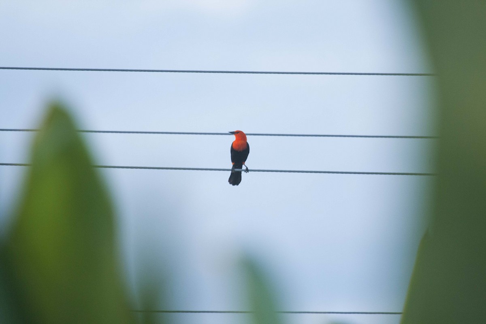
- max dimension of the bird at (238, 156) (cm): 19
